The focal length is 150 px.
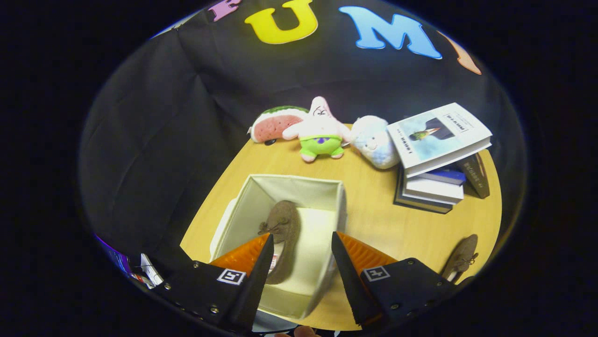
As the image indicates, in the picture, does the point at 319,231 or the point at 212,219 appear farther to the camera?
the point at 212,219

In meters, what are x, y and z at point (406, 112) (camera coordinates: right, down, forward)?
(0.431, -0.299, 0.484)

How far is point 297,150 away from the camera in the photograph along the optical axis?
57.7 centimetres

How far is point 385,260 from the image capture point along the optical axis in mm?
80

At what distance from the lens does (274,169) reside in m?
0.541

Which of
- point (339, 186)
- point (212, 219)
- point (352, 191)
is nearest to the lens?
point (339, 186)

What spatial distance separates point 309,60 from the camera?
1.484ft

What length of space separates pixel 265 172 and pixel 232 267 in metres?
0.482

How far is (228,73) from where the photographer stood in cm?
58.1

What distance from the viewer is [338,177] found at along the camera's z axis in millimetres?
445

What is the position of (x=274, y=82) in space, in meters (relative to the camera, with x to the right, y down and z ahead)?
(-0.134, -0.496, 0.587)

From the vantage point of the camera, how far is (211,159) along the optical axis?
0.896 metres

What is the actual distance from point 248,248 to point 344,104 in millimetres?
671

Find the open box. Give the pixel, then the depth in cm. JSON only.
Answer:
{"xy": [299, 187], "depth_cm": 29.1}

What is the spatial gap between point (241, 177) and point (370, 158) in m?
0.466

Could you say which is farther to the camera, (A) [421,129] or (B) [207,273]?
(A) [421,129]

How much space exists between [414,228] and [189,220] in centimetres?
112.2

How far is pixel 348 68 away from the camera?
17.08 inches

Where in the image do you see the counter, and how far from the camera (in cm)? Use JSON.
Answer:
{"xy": [373, 210], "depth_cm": 34.6}
